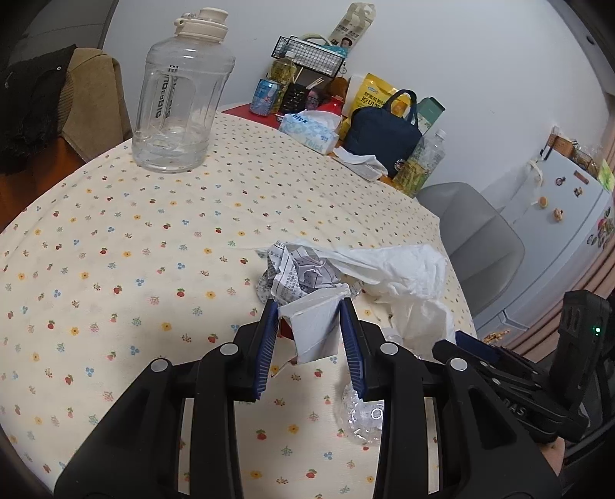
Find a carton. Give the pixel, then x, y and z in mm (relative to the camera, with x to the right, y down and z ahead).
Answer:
(313,326), at (3, 39, 111)

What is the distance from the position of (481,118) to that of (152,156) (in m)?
1.24

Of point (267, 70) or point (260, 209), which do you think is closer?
point (260, 209)

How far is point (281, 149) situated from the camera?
0.47 meters

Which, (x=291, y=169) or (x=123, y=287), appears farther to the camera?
(x=291, y=169)

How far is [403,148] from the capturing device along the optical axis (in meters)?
0.63

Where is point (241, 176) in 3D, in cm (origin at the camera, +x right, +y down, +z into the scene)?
(-9.7, -10.4, 33.3)

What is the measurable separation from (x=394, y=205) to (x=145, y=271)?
1.674ft

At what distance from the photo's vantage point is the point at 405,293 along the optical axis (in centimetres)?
20.7

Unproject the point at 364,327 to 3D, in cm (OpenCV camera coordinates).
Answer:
(2.4, 3.5, 9.5)

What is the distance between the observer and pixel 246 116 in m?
0.57

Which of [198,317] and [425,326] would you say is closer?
[198,317]

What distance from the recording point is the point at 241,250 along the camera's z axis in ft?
0.76

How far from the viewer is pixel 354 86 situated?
0.77m

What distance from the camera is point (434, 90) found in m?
0.75

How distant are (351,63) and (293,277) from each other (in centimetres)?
98.1

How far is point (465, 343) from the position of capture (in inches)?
7.20

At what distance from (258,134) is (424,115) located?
0.72 m
